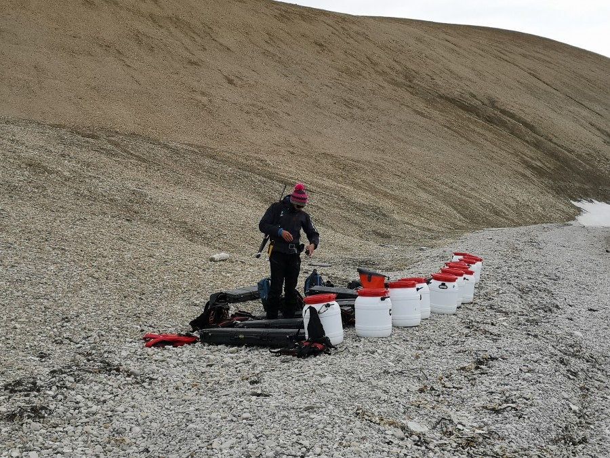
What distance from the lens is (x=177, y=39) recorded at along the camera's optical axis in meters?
33.9

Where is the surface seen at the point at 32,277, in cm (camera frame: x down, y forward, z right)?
(73, 875, -406)

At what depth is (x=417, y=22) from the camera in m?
59.9

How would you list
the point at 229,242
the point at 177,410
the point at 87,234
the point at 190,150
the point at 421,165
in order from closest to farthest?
the point at 177,410 → the point at 87,234 → the point at 229,242 → the point at 190,150 → the point at 421,165

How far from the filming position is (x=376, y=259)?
1422 centimetres

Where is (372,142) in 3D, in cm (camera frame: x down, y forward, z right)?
(-446, 3025, 347)

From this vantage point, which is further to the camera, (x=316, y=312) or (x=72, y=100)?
(x=72, y=100)

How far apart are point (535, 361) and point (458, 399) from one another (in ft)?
5.11

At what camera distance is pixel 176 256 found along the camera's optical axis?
38.0 ft

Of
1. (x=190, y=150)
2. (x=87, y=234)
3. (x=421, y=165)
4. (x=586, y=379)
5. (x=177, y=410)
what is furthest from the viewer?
(x=421, y=165)

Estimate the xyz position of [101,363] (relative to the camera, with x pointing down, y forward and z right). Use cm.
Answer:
(146, 641, -222)

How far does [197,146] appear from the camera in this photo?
2295cm

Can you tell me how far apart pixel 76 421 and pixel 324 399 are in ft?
7.25

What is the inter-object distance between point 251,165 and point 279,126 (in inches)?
265

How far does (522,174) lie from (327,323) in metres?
30.1

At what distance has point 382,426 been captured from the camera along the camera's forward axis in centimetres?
494

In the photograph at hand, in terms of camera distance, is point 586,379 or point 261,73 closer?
point 586,379

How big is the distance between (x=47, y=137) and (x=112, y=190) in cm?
472

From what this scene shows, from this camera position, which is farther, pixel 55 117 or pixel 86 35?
pixel 86 35

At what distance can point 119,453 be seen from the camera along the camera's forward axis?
4707 millimetres

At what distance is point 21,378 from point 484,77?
47232 millimetres

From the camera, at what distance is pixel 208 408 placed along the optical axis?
5363mm

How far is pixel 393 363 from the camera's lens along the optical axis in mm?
6363
